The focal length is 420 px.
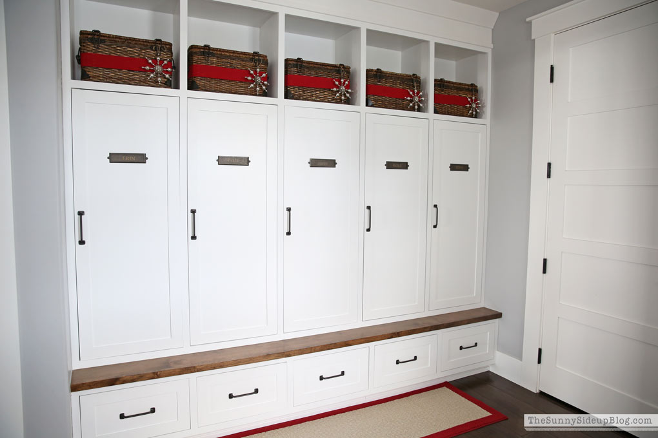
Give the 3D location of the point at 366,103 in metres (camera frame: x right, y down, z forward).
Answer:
(0.25, -0.77, 2.79)

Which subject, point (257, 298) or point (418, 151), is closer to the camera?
point (257, 298)

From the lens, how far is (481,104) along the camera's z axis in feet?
10.7

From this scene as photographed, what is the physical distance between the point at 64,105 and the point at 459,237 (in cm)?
263

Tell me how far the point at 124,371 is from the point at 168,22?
197 cm

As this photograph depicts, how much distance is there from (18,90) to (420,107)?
237cm

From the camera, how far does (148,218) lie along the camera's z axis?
222 centimetres

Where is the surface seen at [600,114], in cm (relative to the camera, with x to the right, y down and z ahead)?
(162, -63, 251)

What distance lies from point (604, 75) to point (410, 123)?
1161 mm

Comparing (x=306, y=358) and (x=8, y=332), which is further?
(x=306, y=358)

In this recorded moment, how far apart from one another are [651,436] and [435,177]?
1.92 meters

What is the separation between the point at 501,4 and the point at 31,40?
2.86 metres

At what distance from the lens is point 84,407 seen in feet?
6.66

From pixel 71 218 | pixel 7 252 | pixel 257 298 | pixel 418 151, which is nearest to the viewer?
pixel 7 252

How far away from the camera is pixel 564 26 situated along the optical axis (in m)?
2.67

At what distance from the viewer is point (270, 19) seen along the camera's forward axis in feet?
8.36

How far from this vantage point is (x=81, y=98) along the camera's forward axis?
2057 millimetres

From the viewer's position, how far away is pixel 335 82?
2678 millimetres

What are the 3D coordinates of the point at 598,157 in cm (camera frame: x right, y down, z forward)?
(162, -37, 252)

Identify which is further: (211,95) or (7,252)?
(211,95)

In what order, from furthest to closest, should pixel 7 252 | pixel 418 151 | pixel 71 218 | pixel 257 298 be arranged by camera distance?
pixel 418 151 → pixel 257 298 → pixel 71 218 → pixel 7 252

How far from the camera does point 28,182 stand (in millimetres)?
1753

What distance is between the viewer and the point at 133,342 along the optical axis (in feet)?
7.30
